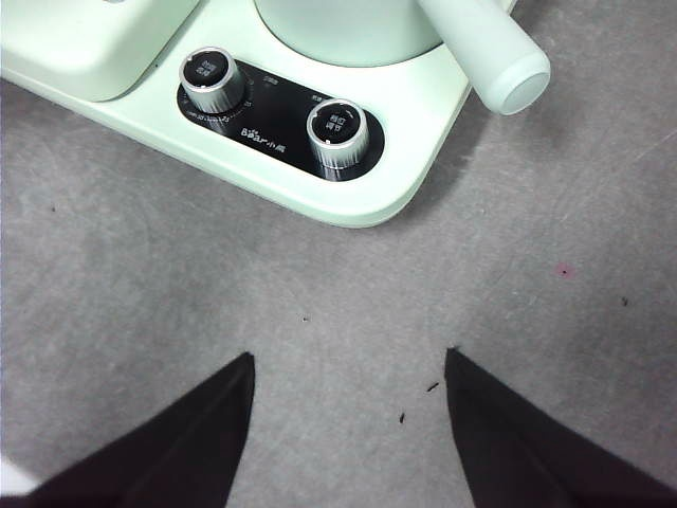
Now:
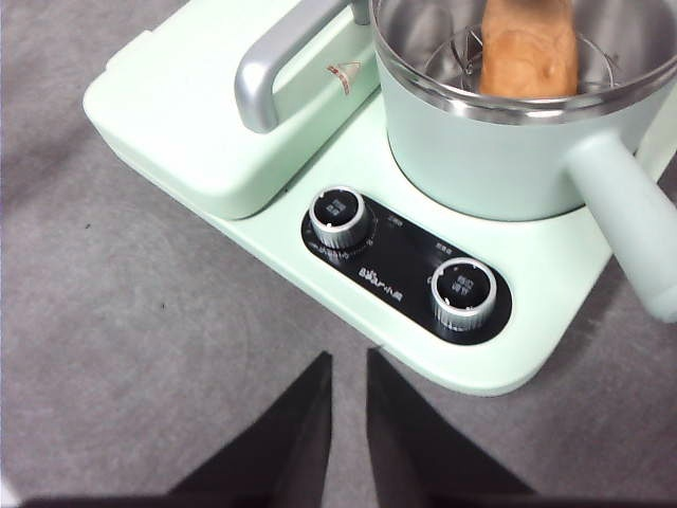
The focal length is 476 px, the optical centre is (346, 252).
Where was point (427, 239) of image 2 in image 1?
[303, 93]
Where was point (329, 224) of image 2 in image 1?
[202, 86]
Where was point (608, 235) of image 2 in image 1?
[451, 46]
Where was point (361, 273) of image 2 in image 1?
[243, 133]
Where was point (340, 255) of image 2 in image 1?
[220, 120]
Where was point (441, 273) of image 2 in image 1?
[315, 115]
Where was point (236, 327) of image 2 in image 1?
[134, 217]
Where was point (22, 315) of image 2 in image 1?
out of view
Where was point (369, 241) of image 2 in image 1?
[247, 103]
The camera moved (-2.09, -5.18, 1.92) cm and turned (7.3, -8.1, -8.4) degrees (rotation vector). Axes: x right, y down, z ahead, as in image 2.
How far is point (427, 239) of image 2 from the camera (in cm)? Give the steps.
In image 1: (303, 93)
Lens distortion: small
Corrected for the turn = (303, 93) rotated by (-7.3, 8.1, 8.4) degrees = (389, 158)
Shift in y = 158 - 239 = -81 px
Pixels from centre = 158 - 252 = -94 px
Depth = (focal length · move down - pixels from centre · move ahead) / shift = (476 · (-5.18) - (-94) · 1.92) / (-81) = (-2465.68 - (-180.48)) / (-81) = -2285.2 / (-81) = 28.2 cm
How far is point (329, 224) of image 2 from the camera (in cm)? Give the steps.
In image 1: (202, 86)
Lens distortion: small
Corrected for the turn = (202, 86) rotated by (-7.3, 8.1, 8.4) degrees = (296, 142)
Shift in y = 142 - 224 = -82 px
Pixels from centre = 142 - 252 = -110 px
Depth = (focal length · move down - pixels from centre · move ahead) / shift = (476 · (-5.18) - (-110) · 1.92) / (-82) = (-2465.68 - (-211.2)) / (-82) = -2254.48 / (-82) = 27.5 cm
